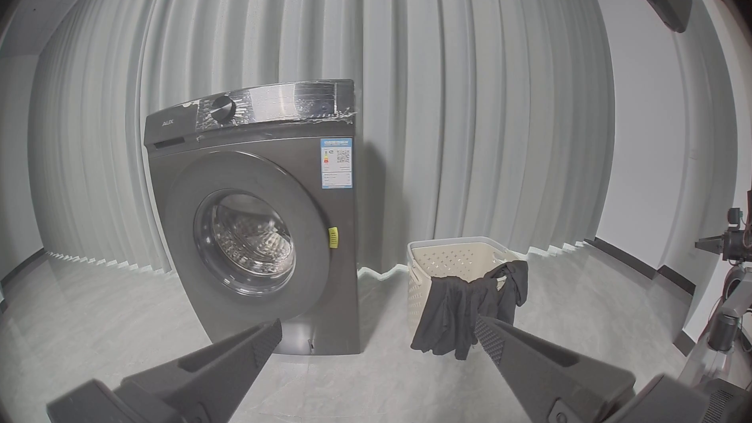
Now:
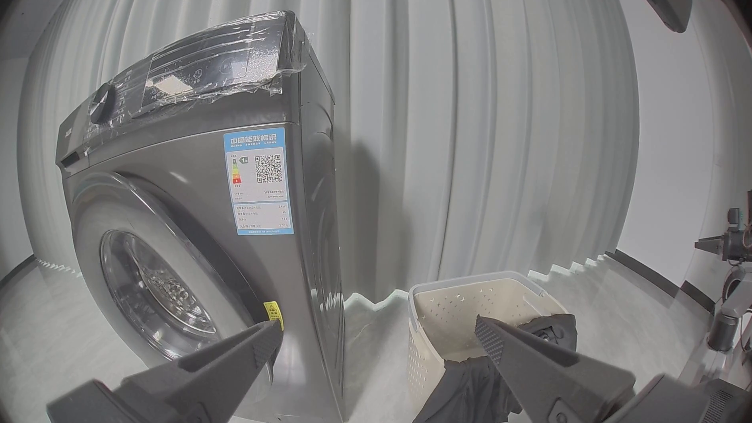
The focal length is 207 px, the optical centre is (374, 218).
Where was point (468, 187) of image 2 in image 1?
[453, 178]
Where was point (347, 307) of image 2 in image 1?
[359, 275]
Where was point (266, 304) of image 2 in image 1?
[330, 229]
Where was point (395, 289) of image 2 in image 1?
[397, 264]
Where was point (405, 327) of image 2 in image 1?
[405, 287]
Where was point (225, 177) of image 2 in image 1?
[319, 159]
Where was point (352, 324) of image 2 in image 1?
[363, 287]
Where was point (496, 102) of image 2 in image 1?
[475, 112]
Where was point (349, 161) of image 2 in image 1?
[361, 158]
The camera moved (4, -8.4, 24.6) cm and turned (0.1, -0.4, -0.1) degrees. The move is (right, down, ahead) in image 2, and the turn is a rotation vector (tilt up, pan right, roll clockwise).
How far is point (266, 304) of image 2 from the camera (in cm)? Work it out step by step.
Same point in image 1: (330, 229)
Lens distortion: too large to triangulate
Depth by eye ≈ 24.0 cm
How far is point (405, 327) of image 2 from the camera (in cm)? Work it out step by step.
Same point in image 1: (405, 287)
Lens distortion: too large to triangulate
Depth by eye ≈ 79.4 cm
